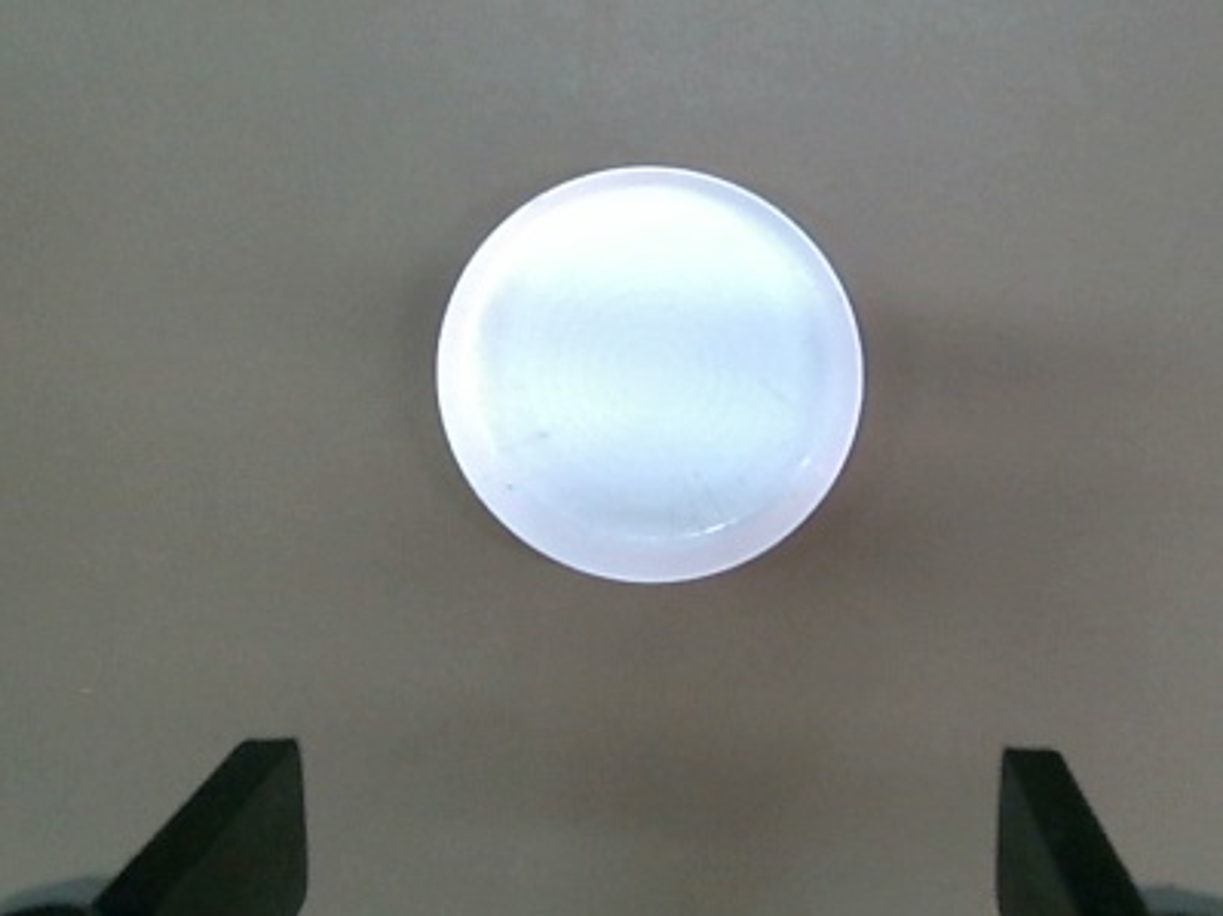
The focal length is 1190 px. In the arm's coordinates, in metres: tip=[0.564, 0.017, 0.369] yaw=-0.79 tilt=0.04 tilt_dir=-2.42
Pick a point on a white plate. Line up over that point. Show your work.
White plate: pixel (648, 338)
Spot straight below the gripper: (709, 348)
Offset right in the picture ≈ -0.028 m
Offset up in the picture ≈ 0.005 m
Picture right, in the arm's axes = (cos(yaw), sin(yaw)) = (cos(-0.79), sin(-0.79)) = (0.704, -0.710)
Picture up, in the arm's axes = (-sin(yaw), cos(yaw)) = (0.710, 0.704)
Move = offset right × picture right + offset up × picture up = -0.028 × (0.704, -0.710) + 0.005 × (0.710, 0.704) = (-0.016, 0.023) m
New position = tip + move = (0.564, 0.017) + (-0.016, 0.023) = (0.548, 0.040) m
Distance to move = √((-0.016)² + 0.023²) = 0.028 m
Already lined up (within 0.02 m)? 0.028 ≥ 0.02, so no
